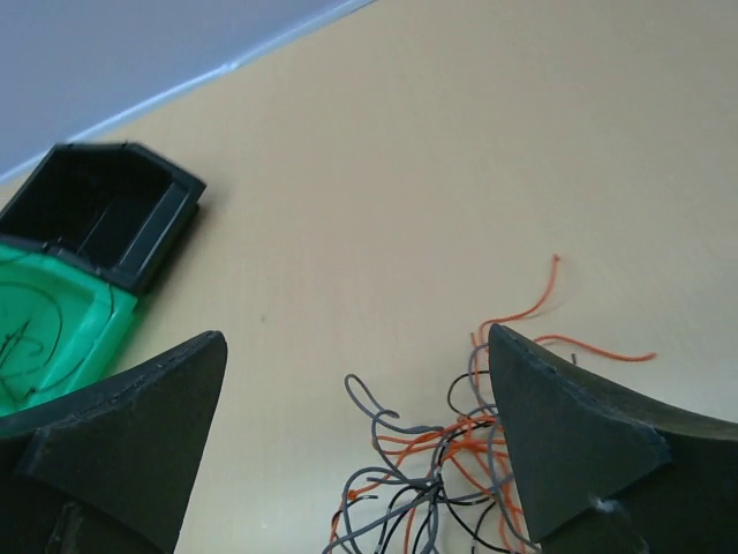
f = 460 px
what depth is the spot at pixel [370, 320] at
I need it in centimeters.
Approximately 31.1 centimeters
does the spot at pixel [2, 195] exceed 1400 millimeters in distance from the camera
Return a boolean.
False
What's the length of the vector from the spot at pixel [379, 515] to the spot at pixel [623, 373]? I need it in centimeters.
Approximately 15.0 centimeters
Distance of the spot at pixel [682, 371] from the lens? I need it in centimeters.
Approximately 22.6 centimeters
